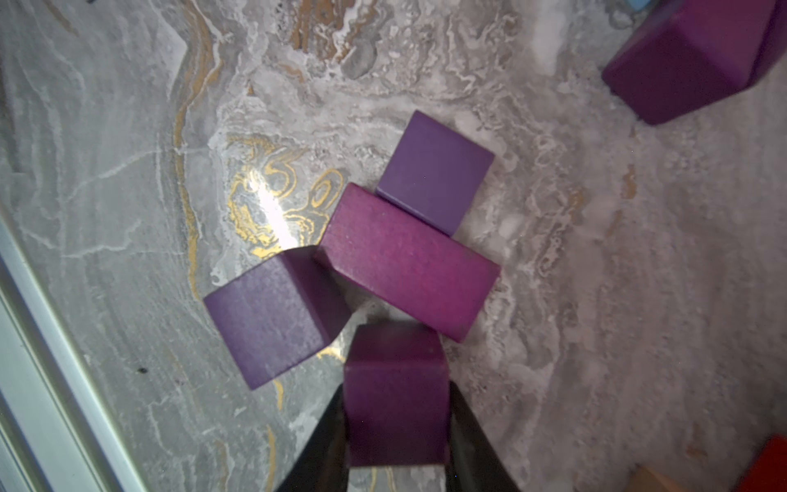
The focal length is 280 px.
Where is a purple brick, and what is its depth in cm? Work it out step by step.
Pixel: (397, 408)
Opposite edges: (343, 395), (449, 393)
Size in the image = √((449 - 343)² + (395 - 393)²) = 106 px
Real size ≈ 3.0 cm
Depth = focal length · real size / size in the image = 280 · 3.0 / 106 = 7.9 cm
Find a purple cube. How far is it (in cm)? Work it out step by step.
Pixel: (280, 313)
Opposite edges: (254, 267), (305, 358)
Size in the image = √((305 - 254)² + (358 - 267)²) = 104 px
Real size ≈ 3.0 cm
Depth = focal length · real size / size in the image = 280 · 3.0 / 104 = 8.1 cm
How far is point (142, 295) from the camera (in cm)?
11.5
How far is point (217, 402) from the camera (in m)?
0.116
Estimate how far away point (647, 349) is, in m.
0.106
